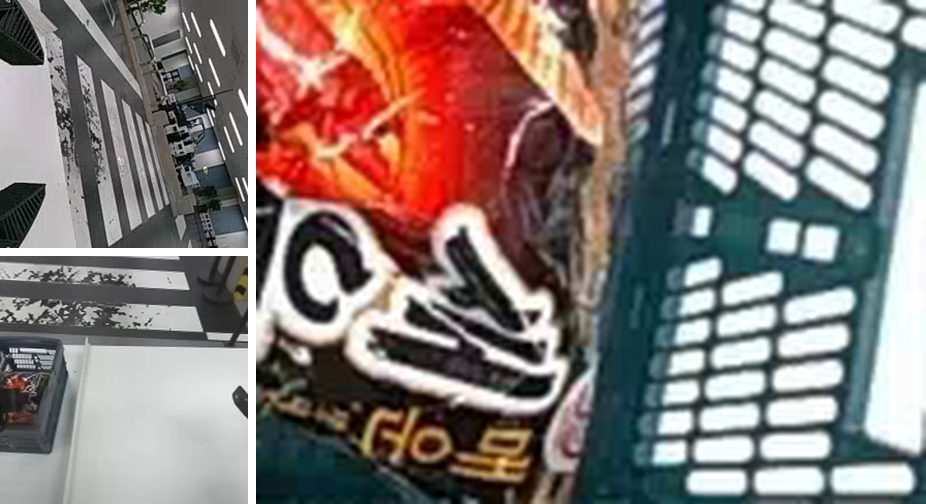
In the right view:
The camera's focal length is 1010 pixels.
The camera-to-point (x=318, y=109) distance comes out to 8 in.
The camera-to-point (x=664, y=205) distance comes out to 13 in.
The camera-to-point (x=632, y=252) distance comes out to 14 in.
